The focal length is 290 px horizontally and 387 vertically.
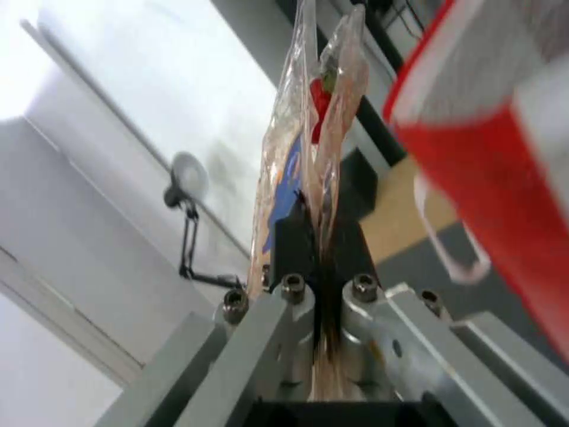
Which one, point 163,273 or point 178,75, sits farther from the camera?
point 163,273

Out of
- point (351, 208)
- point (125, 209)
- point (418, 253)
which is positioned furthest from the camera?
point (125, 209)

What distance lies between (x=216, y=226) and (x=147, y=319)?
0.425 m

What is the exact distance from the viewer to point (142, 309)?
1213 millimetres

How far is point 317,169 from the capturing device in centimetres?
13.6

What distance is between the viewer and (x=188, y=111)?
0.926 m

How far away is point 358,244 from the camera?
11.7cm

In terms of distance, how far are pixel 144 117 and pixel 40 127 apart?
53.0cm

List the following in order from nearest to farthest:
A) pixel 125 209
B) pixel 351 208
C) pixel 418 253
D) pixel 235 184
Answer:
1. pixel 418 253
2. pixel 351 208
3. pixel 235 184
4. pixel 125 209

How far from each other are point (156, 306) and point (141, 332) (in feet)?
0.334

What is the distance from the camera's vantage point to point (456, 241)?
0.495 m

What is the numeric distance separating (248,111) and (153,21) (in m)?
0.313

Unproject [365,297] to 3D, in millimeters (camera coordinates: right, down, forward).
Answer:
(26, 20, 93)

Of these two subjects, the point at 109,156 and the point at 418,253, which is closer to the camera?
the point at 418,253

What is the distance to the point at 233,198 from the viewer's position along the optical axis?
1.074 m

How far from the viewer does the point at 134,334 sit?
1.158m

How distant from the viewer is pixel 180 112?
94.0 centimetres

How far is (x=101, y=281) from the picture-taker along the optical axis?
44.89 inches

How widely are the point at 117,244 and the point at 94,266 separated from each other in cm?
11.0

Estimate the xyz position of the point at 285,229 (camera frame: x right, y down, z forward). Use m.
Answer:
(0.000, 0.005, 0.122)

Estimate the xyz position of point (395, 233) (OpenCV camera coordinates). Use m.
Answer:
(0.241, 0.034, 0.633)

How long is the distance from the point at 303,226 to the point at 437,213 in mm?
531

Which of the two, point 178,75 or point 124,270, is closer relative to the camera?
point 178,75
